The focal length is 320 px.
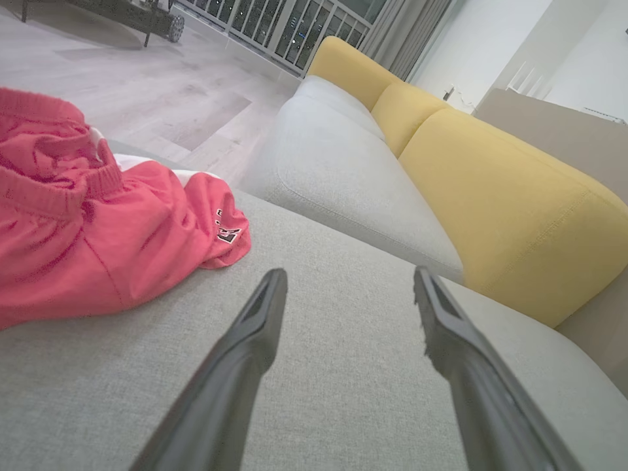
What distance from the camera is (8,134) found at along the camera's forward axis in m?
0.209

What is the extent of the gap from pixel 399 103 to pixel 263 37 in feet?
7.450

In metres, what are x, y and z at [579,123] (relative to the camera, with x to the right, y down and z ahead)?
(0.987, -0.424, 1.089)

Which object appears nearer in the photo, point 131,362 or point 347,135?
point 131,362

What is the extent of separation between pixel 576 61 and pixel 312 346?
7.190 ft

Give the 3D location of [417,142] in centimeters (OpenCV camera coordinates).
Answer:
(51.9, -46.5, 157.5)

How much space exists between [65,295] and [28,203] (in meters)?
0.052

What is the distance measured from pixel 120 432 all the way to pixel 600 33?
7.810 feet

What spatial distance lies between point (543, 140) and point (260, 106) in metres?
1.862

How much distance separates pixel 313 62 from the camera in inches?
109.43

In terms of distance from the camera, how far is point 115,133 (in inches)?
46.47

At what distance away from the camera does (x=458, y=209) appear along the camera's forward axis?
39.48 inches

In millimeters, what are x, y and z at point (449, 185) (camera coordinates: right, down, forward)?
(493, -183, 1126)

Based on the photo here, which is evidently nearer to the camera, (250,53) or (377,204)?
(377,204)

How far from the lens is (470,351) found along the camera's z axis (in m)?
0.069

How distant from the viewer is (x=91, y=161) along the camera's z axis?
24.3 centimetres

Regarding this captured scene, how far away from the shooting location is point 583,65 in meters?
1.523

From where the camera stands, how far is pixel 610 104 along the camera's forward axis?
1.281 meters

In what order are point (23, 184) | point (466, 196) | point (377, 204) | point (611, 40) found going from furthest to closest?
point (611, 40) → point (466, 196) → point (377, 204) → point (23, 184)

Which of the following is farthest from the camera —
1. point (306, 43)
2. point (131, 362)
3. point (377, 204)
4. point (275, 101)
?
point (306, 43)

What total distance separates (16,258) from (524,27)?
7.736 ft

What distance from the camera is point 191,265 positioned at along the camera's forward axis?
273 mm

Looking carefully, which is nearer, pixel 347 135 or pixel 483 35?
pixel 347 135
